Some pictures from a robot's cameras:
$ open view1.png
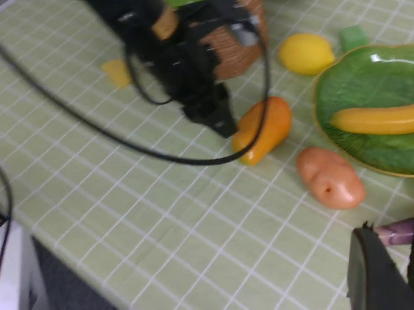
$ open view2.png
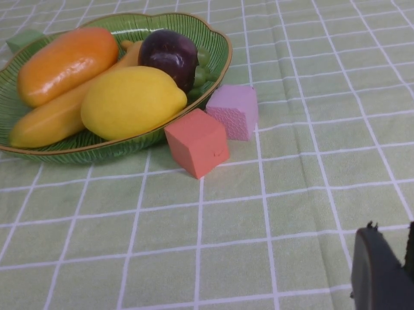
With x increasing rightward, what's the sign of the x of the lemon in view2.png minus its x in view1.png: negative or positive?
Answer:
negative
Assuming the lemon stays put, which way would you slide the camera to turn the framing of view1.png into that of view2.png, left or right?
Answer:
right
